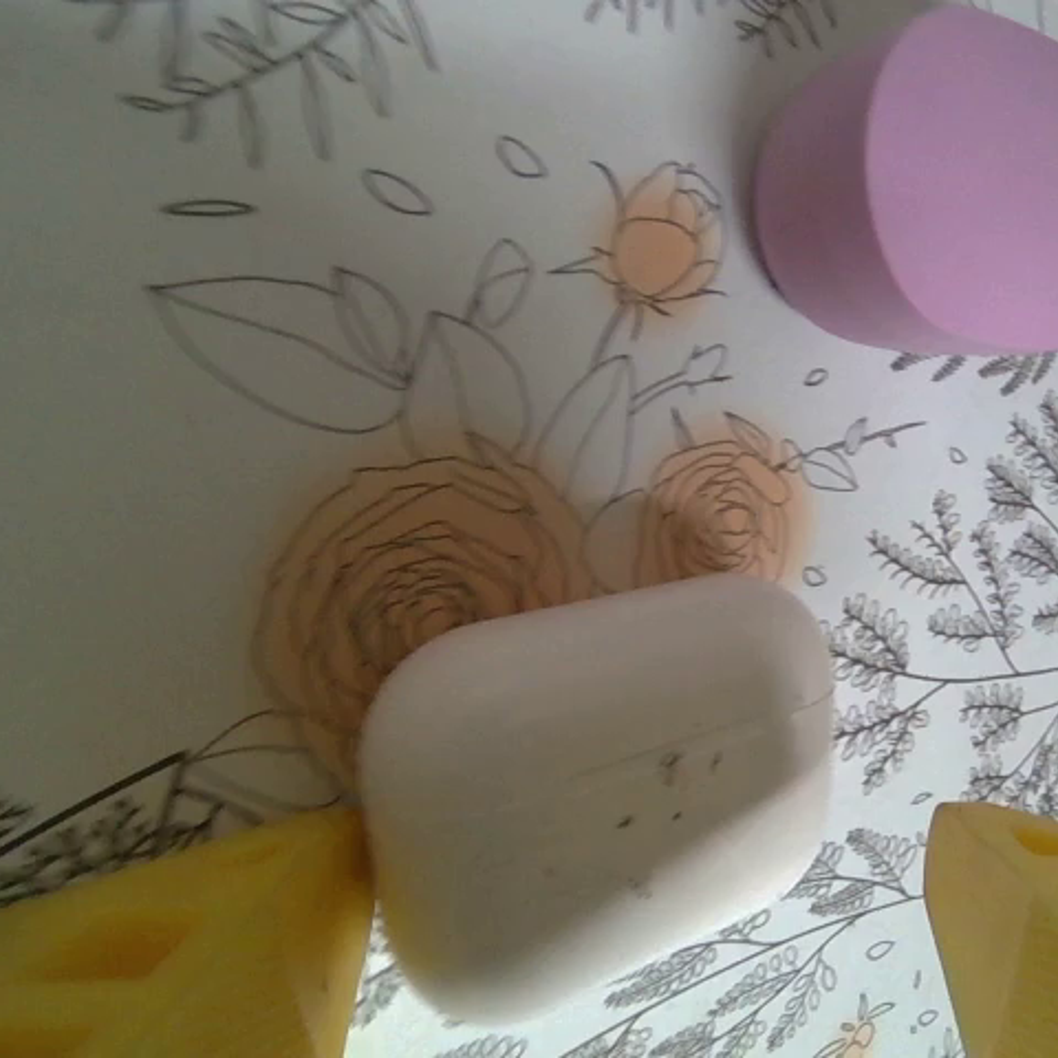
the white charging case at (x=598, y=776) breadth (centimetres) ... 5
